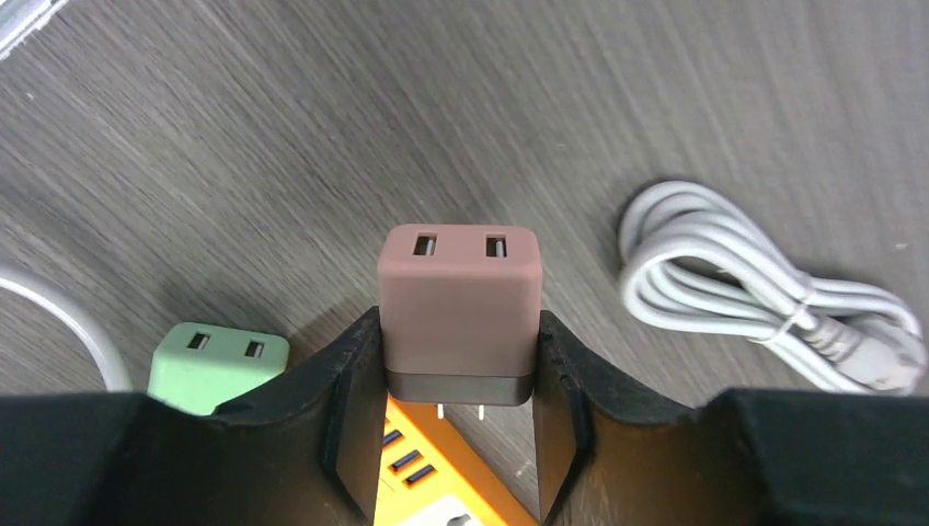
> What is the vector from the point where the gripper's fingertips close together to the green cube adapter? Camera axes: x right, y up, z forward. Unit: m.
[-0.078, -0.013, 0.002]
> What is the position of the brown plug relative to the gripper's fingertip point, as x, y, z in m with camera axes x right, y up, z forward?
[0.001, 0.017, -0.037]
